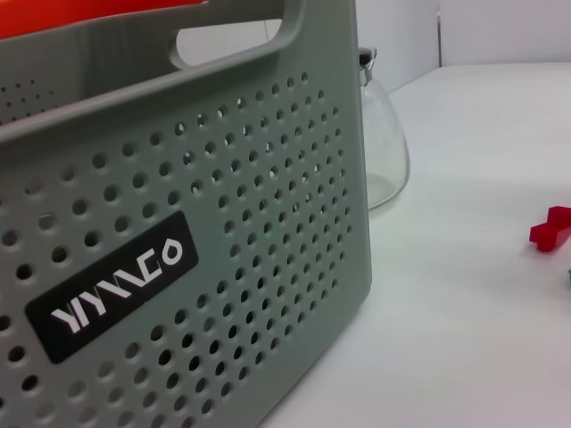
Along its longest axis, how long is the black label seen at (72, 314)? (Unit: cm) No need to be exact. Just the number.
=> 6
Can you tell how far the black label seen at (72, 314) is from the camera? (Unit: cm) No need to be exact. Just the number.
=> 16
